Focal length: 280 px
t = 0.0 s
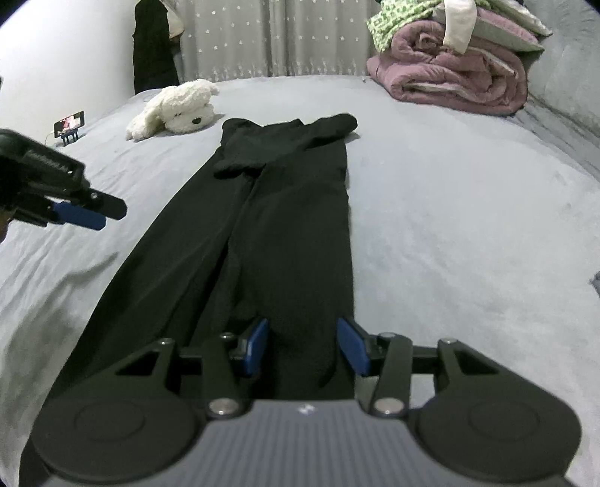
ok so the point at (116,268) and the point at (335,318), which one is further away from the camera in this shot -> point at (116,268)
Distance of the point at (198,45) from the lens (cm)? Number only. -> 187.7
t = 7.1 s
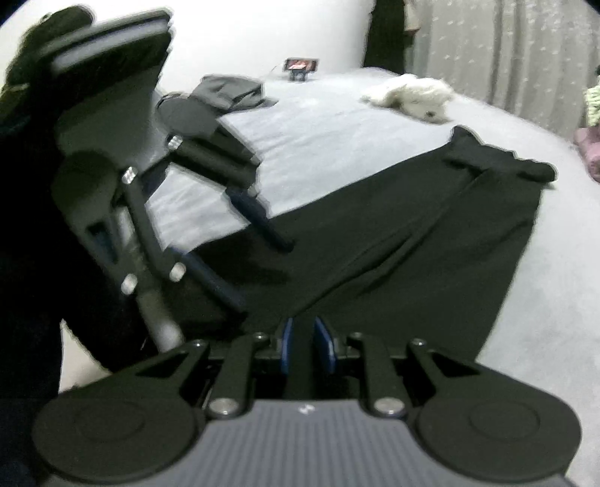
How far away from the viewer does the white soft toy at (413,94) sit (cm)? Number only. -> 58.7
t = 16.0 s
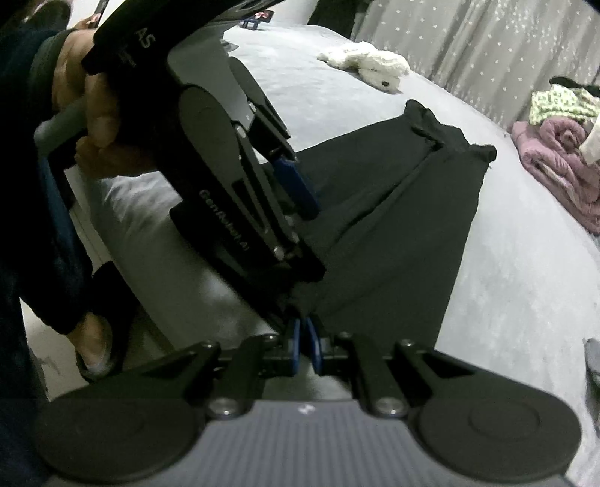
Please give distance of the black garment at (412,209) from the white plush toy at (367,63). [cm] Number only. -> 58.7
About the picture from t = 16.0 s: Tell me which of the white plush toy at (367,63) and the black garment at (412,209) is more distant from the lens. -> white plush toy
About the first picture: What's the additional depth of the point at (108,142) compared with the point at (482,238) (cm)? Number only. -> 35.0
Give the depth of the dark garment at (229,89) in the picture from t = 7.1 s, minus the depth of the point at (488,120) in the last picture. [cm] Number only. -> -51.0
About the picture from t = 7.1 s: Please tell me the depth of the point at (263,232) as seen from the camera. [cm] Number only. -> 19.1
